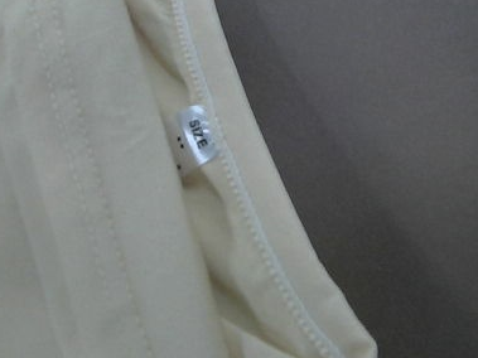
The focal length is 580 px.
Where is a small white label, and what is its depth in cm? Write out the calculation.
Location: (188, 131)
Opposite edges: (182, 109), (199, 165)
Apparent size = √((199 - 182)² + (165 - 109)²) = 59 px
Real size ≈ 1.9 cm
Depth = focal length × real size / apparent size = 580 × 1.9 / 59 = 18.7 cm
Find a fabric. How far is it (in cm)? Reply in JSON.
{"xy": [87, 282], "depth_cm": 16.8}
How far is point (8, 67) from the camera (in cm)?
18.9
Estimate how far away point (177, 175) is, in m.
0.18
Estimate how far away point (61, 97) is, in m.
0.18
